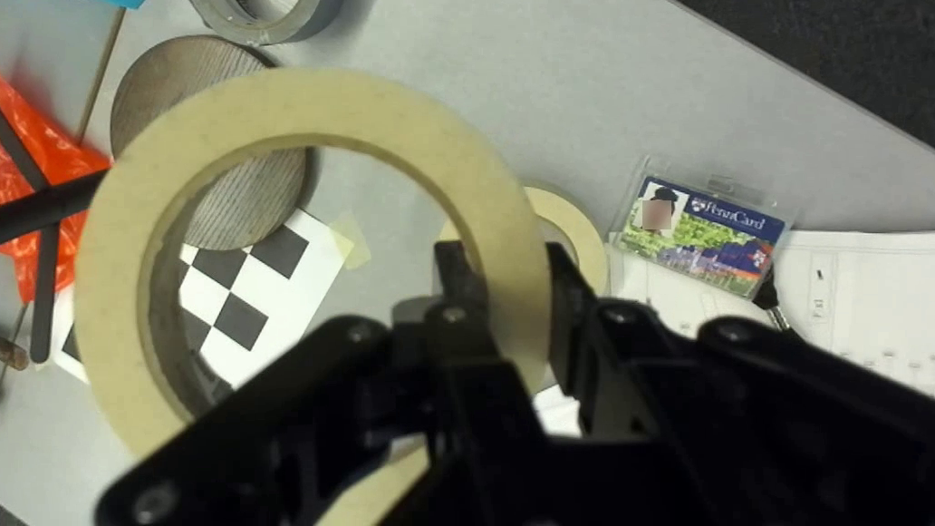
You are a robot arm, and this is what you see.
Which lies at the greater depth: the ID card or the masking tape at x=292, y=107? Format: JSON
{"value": "ID card"}

